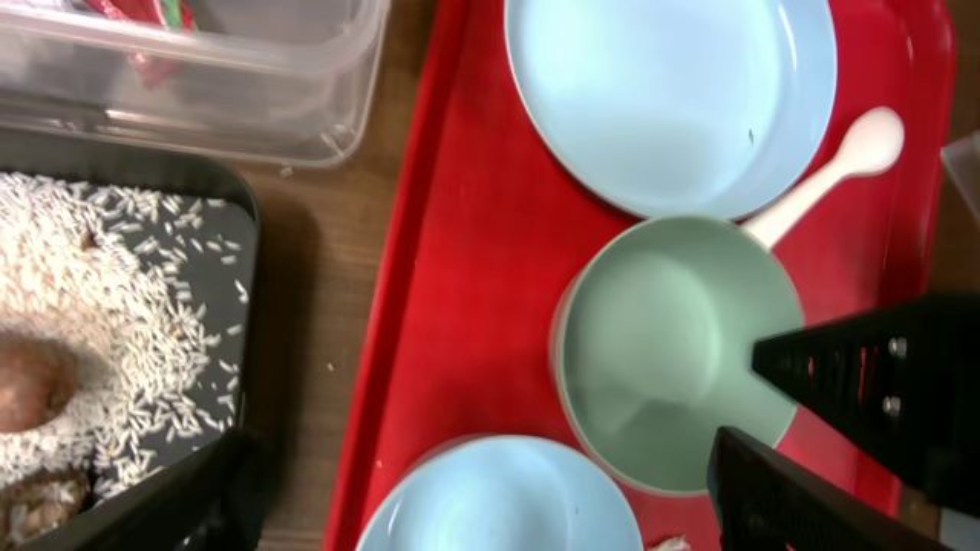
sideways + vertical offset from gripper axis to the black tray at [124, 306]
6.0 inches to the left and 1.1 inches down.
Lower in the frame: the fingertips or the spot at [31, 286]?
The fingertips.
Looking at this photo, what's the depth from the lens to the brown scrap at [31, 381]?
6.7 inches.
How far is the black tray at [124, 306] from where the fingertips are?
7.4 inches.
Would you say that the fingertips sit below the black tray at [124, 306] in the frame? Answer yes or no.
Yes.
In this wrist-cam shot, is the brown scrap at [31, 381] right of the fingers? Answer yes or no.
No.
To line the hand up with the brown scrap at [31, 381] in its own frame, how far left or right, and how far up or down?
6.3 inches to the left and 1.4 inches down.
